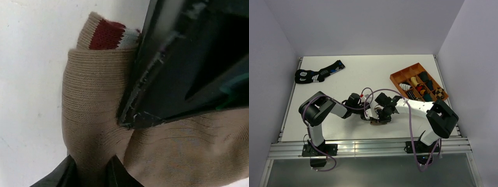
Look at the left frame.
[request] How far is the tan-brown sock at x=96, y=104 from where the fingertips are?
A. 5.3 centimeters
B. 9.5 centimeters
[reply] A. 5.3 centimeters
